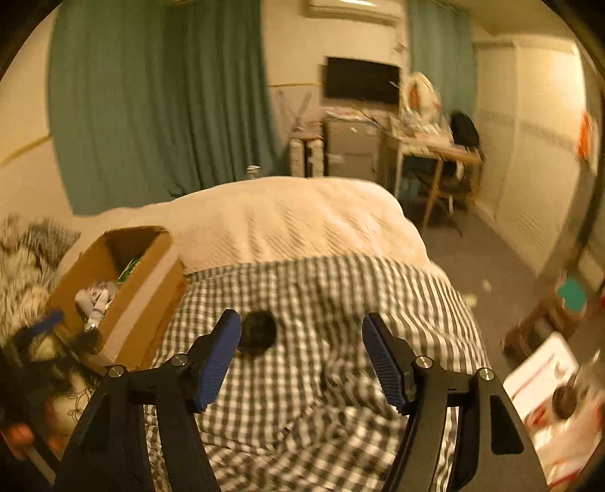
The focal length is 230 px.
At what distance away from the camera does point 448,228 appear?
178.3cm

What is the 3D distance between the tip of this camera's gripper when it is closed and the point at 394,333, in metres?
0.20

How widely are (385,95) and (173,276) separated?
229.2cm

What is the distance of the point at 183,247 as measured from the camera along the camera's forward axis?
49.6cm

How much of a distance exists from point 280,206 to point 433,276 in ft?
1.28

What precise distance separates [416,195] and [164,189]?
2.33 metres

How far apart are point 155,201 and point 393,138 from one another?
6.838 ft

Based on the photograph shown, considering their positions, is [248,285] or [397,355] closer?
[397,355]

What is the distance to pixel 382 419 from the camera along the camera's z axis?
19.3cm

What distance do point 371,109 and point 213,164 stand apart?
1.69 meters

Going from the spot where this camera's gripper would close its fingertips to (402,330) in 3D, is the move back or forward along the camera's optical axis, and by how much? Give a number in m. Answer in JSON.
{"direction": "forward", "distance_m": 0.144}

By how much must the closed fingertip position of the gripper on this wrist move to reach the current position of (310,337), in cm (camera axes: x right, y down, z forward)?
(1.2, 9.6, 22.5)

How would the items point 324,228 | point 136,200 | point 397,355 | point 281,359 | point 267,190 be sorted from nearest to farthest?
point 397,355
point 281,359
point 324,228
point 267,190
point 136,200

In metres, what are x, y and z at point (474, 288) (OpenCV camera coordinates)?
(1.133, 0.231, 1.218)

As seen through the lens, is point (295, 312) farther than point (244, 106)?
No

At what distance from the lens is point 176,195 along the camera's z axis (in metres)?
1.92

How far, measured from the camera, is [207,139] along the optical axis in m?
2.06

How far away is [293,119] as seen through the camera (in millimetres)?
1957

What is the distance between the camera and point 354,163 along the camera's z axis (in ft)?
6.17

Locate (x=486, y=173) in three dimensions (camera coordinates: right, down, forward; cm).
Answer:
(192.7, -83.6, 176.0)

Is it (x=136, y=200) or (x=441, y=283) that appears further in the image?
(x=136, y=200)

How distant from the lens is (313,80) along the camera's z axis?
5.662 feet

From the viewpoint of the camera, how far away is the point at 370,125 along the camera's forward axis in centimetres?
170.3

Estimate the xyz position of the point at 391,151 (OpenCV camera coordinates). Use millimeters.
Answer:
(810, -920, 1862)

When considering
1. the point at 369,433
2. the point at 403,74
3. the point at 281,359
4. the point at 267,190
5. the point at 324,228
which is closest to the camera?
the point at 369,433

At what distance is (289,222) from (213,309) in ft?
0.86

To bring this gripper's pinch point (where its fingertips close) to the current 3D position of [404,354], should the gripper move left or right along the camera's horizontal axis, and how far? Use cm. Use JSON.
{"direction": "right", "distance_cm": 4.0}
